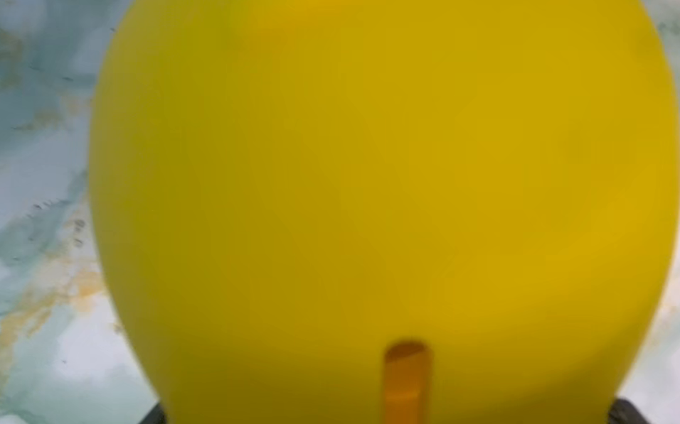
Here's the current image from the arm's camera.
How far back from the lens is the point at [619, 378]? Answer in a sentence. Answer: Measured from the camera, the point at [619, 378] is 0.074 metres away.
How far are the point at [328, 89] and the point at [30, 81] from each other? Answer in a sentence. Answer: The point at [30, 81] lies at a distance from the point at [328, 89] of about 0.138 metres.
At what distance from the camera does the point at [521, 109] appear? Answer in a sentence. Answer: The estimated depth of the point at [521, 109] from the camera is 0.058 metres.
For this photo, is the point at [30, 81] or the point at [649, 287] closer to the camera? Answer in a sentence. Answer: Looking at the point at [30, 81] and the point at [649, 287], the camera sits closer to the point at [649, 287].
